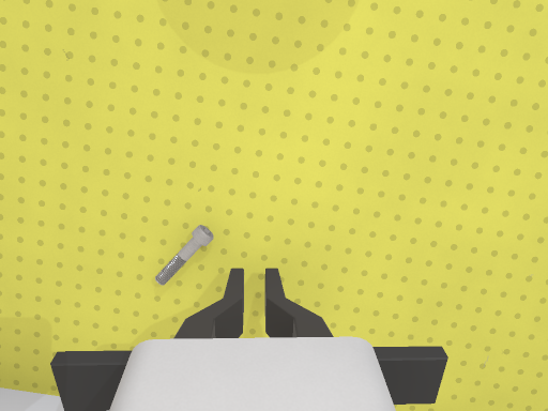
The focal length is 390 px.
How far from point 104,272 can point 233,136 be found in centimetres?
9.2

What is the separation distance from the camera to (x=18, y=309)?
195 millimetres

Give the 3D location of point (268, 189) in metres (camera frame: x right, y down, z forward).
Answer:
(-0.003, -0.007, 0.181)

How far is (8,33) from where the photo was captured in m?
0.170

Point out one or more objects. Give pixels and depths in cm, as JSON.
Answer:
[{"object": "bolt", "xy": [185, 254], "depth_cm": 18.0}]

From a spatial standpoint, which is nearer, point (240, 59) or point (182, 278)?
point (240, 59)

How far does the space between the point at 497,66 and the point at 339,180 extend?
83 millimetres

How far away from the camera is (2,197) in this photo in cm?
18.4

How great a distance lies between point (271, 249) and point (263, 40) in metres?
0.095

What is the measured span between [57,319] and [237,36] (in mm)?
162

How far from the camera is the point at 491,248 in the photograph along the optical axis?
185mm

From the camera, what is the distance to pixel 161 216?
18.5 centimetres

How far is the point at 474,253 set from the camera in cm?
18.6

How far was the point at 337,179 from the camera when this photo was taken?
18.0 cm

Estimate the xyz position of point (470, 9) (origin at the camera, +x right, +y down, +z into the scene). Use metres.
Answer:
(0.083, -0.083, 0.165)

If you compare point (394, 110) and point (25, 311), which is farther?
point (25, 311)

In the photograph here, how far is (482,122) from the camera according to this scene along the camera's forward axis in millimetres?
174
